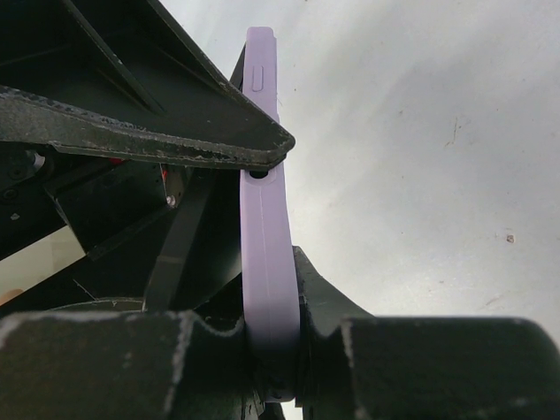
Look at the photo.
**Question:** distance from camera to point x=287, y=267?
A. 82 mm B. 119 mm
**Answer:** A

**Question:** Camera-to-point x=326, y=47 range?
A. 205 mm B. 289 mm C. 146 mm D. 104 mm
**Answer:** B

**Question:** From where this photo was taken, how far away is point x=220, y=22?
A. 90 mm B. 424 mm C. 922 mm D. 196 mm
**Answer:** B

**Question:** What is the distance between the camera and point x=139, y=233?
A. 181 mm B. 332 mm
**Answer:** A

**Question:** Estimate how far from the lens point x=498, y=21 is.
A. 39 mm B. 87 mm C. 418 mm D. 190 mm
**Answer:** D

**Question:** Estimate the distance between the camera and point x=197, y=145.
A. 88 mm B. 151 mm
**Answer:** A

**Question:** How far do you reckon point x=220, y=22 is from point x=267, y=200?
A. 409 mm B. 94 mm C. 196 mm
**Answer:** A

**Question:** What is the distance between the camera and point x=267, y=200?
A. 93 mm B. 59 mm C. 147 mm D. 232 mm
**Answer:** A

